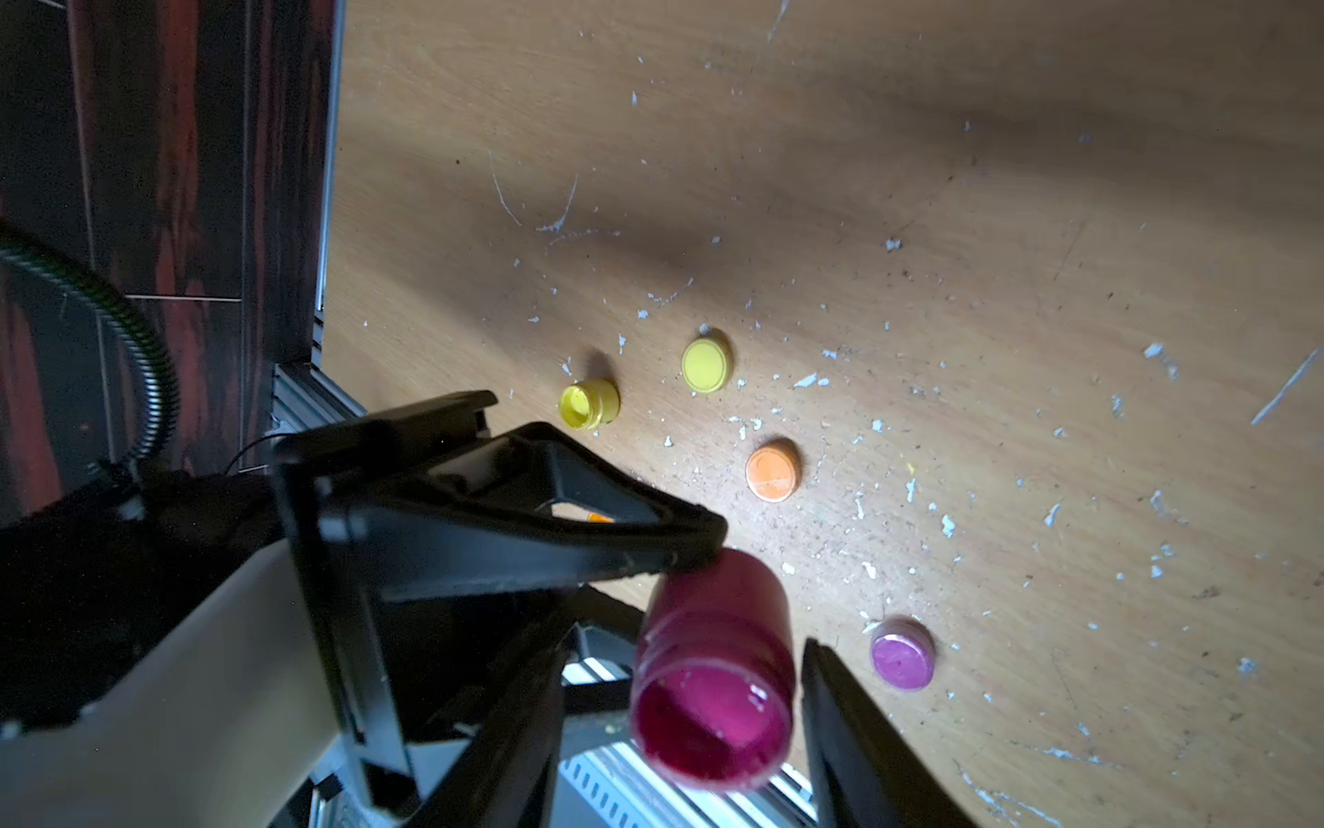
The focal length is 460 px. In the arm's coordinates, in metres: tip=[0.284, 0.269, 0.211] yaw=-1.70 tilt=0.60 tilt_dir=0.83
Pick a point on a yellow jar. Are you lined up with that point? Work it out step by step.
Yellow jar: pixel (587, 404)
Spot straight below the gripper: (672, 674)
Offset right in the image ~ -0.164 m
Offset up in the image ~ 0.023 m
Image right, in the arm's axes = (cos(yaw), sin(yaw)) = (cos(-1.70), sin(-1.70)) = (-0.129, -0.992)
Image up, in the arm's axes = (-sin(yaw), cos(yaw)) = (0.992, -0.129)
Move = offset right * image right + offset up * image up = -0.164 * (-0.129, -0.992) + 0.023 * (0.992, -0.129) = (0.044, 0.160) m
New position = tip + move = (0.284, 0.269) + (0.044, 0.160) = (0.328, 0.429) m
Distance to move = sqrt(0.044**2 + 0.160**2) = 0.166 m
Lined up (within 0.02 m)? 0.166 >= 0.02, so no
